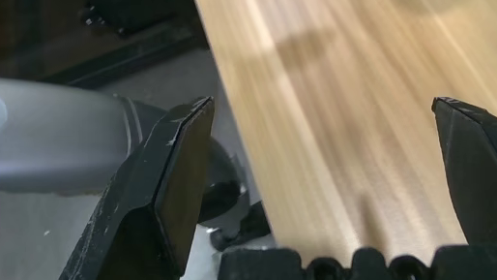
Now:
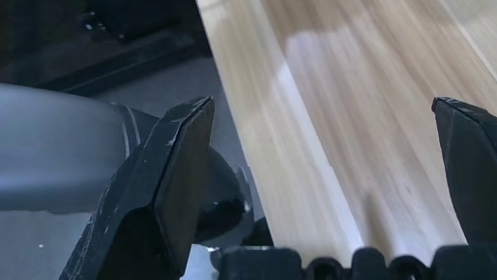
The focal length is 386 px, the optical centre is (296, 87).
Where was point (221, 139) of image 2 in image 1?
[220, 127]
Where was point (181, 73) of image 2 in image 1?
[180, 65]
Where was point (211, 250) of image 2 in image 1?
[210, 231]
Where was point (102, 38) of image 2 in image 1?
[102, 32]
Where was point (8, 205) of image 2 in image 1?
[26, 185]
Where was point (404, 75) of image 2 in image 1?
[384, 62]
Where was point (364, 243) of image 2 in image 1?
[345, 211]
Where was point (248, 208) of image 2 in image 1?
[243, 190]
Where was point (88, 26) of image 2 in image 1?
[88, 21]
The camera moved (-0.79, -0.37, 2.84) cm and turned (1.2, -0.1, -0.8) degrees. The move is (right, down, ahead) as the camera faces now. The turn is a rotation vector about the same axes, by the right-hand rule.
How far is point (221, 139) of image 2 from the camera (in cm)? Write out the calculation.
Match in image 1: (220, 127)
Lens distortion: small
Without the rotation = (220, 127) rotated by (-1.2, 0.1, 0.8) degrees = (220, 134)
Shift in y = 134 − 139 = -5 px, too small to triangulate
Depth by eye ≈ 92.0 cm
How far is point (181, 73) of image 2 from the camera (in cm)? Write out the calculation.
Match in image 1: (180, 65)
Lens distortion: small
Without the rotation = (180, 65) rotated by (-1.2, 0.1, 0.8) degrees = (181, 72)
Shift in y = 72 − 73 = -1 px, too small to triangulate
Depth by eye ≈ 102.8 cm
